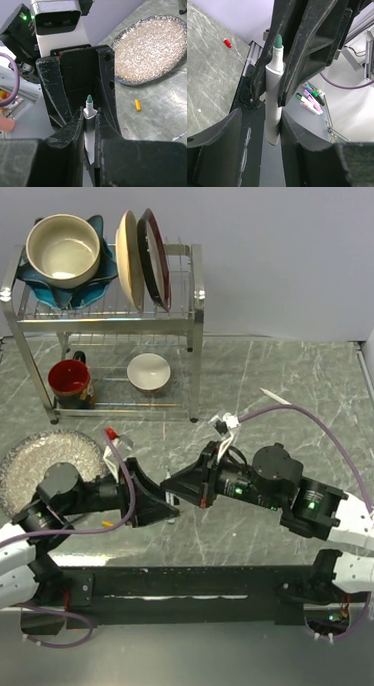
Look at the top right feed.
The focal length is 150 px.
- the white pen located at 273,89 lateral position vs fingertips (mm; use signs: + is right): +10
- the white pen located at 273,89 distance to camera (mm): 94
